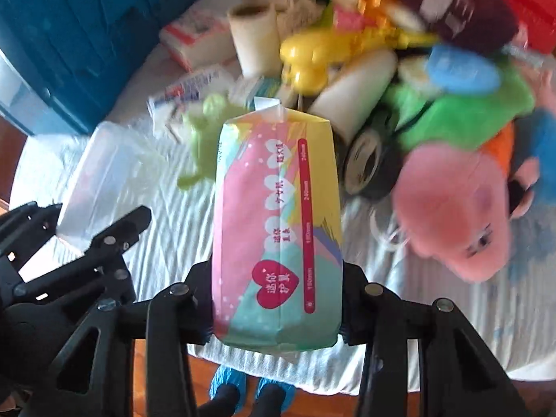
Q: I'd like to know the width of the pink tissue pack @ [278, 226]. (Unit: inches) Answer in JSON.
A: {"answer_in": 1.7}
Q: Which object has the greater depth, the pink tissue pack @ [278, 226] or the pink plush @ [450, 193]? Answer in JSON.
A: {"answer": "pink plush"}
